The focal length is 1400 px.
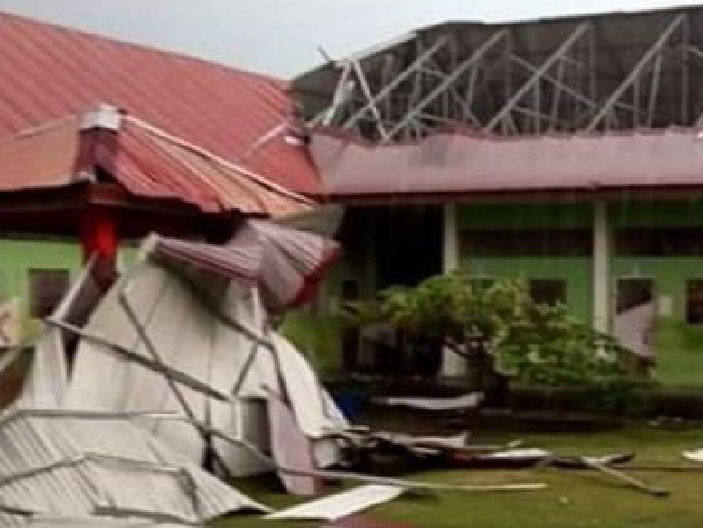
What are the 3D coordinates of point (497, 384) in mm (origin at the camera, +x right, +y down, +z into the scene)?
(1945, 1597, 18576)

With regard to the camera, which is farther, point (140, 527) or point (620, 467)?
point (620, 467)

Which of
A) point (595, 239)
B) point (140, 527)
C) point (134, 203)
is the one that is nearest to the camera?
point (140, 527)

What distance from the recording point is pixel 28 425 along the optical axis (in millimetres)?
10079

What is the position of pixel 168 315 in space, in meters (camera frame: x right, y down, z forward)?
(-1.59, 0.45, 12.25)

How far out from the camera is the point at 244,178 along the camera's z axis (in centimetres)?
1416

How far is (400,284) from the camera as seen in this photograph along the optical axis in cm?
2347

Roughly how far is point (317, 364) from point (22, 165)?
9.17m

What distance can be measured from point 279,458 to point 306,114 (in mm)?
12379

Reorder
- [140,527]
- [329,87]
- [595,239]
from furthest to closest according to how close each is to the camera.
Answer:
[329,87] → [595,239] → [140,527]

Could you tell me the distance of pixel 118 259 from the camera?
1393cm

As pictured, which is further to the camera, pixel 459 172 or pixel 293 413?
pixel 459 172

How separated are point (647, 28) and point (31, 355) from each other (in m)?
14.7

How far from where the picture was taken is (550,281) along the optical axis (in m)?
20.4

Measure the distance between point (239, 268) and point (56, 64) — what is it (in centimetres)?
820

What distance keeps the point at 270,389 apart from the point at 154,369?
1438mm

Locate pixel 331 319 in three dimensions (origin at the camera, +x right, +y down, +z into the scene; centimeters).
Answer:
(-31, 85, 2171)

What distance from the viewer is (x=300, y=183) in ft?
66.8

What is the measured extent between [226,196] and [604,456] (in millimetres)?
4478

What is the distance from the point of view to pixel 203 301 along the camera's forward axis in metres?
12.7

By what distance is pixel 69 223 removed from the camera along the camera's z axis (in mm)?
13558

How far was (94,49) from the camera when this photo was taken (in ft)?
67.9

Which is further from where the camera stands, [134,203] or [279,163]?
[279,163]
